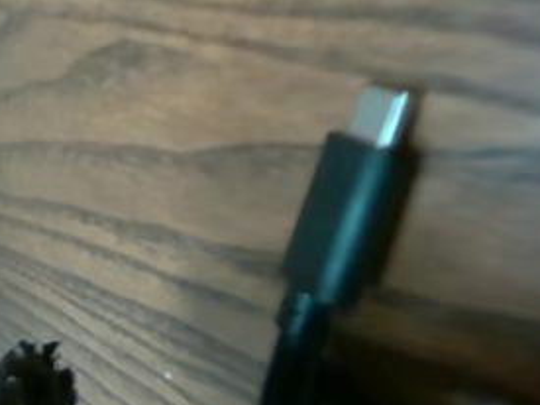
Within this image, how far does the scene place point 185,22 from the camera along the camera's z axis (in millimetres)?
102

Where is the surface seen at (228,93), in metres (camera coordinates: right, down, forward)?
(-0.007, -0.017, 0.100)

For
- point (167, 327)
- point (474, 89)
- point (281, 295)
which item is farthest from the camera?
point (167, 327)

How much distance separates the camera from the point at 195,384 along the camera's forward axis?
121mm

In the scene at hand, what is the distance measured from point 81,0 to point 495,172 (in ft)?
0.283

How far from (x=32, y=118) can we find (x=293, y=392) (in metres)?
0.091

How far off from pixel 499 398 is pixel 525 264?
0.017 metres

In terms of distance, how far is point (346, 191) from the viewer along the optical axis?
8.3 cm

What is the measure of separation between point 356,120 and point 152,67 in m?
0.044

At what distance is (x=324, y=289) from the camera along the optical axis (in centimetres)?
8.7

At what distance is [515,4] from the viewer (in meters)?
0.069

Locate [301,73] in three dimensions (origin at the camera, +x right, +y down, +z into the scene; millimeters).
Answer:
(4, -18, 89)

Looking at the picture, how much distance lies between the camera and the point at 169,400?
0.128 meters

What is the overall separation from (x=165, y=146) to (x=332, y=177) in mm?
39

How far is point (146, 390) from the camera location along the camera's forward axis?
13.4cm

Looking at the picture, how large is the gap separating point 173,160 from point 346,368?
1.77 inches

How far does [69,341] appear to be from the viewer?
15.3cm

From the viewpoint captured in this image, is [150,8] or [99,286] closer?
[150,8]

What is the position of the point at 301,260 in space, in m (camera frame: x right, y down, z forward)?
(0.004, 0.008, 0.089)

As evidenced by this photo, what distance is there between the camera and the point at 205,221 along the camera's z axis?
0.110 meters

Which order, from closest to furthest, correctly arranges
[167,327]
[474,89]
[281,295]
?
[474,89]
[281,295]
[167,327]

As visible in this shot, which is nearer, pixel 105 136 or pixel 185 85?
pixel 185 85

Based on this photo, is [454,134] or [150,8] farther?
[150,8]
